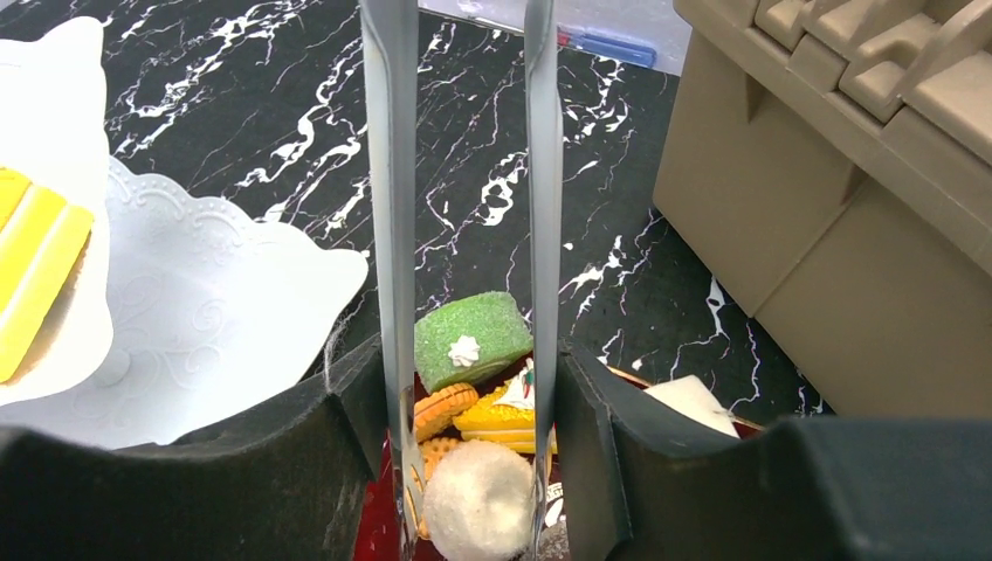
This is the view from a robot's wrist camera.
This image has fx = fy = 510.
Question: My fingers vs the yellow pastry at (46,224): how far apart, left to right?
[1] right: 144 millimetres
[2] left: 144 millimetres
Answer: [2] left: 144 millimetres

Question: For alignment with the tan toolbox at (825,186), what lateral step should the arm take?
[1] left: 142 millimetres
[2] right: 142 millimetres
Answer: [2] right: 142 millimetres

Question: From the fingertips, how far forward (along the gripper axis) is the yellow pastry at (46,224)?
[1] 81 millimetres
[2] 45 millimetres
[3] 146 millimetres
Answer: [2] 45 millimetres

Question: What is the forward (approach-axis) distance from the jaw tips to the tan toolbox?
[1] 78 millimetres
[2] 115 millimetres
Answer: [1] 78 millimetres

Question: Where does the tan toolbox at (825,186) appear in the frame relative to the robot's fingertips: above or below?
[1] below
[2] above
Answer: [2] above

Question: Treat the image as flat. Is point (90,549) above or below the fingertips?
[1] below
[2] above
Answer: [1] below

